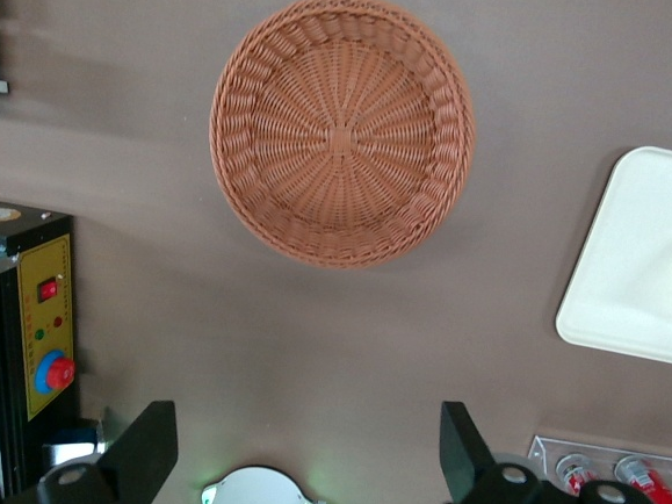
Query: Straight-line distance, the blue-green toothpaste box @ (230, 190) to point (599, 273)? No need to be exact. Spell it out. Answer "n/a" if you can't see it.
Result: n/a
Query: Roughly how far is point (110, 348) from point (456, 412) in the actual scene? No need to be exact. Spell it out.
Result: Sixty-five centimetres
Query: Find a black control box and give the pixel. Answer "n/a" if you can't see it.
Result: (36, 351)
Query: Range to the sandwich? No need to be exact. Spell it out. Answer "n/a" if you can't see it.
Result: n/a
